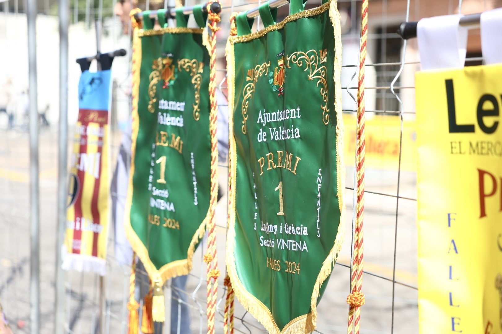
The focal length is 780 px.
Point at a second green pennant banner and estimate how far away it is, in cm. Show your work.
Position in the image: (169, 146)
Opposite edges: (161, 282), (179, 14)
Apparent size = √((179 − 161)² + (282 − 14)²) = 269 px
True size ≈ 60.8 cm
Distance from the camera = focal length × true size ÷ apparent size = 780 × 60.8 ÷ 269 = 176.3 cm
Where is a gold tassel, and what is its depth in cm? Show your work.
Position in the image: (158, 303)
Opposite edges: (157, 281), (158, 322)
Apparent size = √((158 − 157)² + (322 − 281)²) = 41 px
True size ≈ 9.4 cm
Distance from the camera = focal length × true size ÷ apparent size = 780 × 9.4 ÷ 41 = 178.8 cm
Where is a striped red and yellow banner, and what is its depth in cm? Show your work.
Position in the image: (90, 178)
Opposite edges: (84, 270), (97, 72)
Apparent size = √((97 − 84)² + (270 − 72)²) = 198 px
True size ≈ 53.9 cm
Distance from the camera = focal length × true size ÷ apparent size = 780 × 53.9 ÷ 198 = 212.3 cm
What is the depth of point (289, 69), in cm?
145.4
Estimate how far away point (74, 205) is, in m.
2.17
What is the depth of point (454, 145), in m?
1.27
